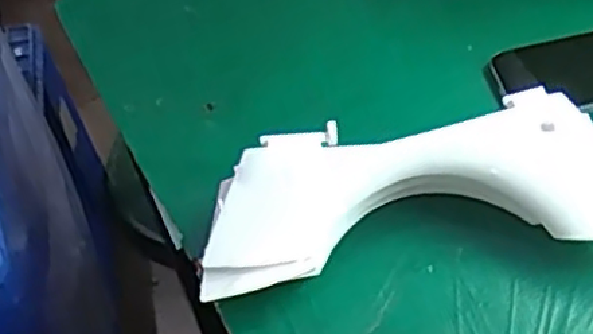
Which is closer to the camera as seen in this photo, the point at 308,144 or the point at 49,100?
the point at 308,144

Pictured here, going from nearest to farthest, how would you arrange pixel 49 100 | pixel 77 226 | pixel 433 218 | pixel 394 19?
1. pixel 433 218
2. pixel 394 19
3. pixel 77 226
4. pixel 49 100

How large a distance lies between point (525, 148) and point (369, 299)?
0.128 metres

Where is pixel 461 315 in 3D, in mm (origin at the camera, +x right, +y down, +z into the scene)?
(95, 86, 464)

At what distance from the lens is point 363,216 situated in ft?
1.700

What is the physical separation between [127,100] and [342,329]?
261 mm

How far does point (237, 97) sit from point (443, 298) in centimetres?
21.8

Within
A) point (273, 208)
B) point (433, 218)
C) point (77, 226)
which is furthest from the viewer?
point (77, 226)

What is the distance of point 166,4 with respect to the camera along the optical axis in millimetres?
668

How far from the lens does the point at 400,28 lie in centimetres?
62.1

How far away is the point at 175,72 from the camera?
62.7cm

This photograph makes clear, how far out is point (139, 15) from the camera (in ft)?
2.196

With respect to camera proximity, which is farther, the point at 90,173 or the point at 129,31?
the point at 90,173

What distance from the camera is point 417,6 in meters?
0.630

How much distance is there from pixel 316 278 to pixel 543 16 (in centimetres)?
29.5

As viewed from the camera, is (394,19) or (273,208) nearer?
(273,208)

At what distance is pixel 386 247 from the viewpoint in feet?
1.649

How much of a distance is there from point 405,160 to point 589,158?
0.108 meters

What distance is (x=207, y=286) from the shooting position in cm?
45.3

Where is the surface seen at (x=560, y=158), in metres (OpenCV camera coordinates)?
(0.154, -0.005, 0.469)

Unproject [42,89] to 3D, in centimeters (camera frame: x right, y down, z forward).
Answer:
(-40.6, -12.4, 134.1)

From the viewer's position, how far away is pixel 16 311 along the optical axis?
0.612m

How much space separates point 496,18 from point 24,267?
0.412 metres
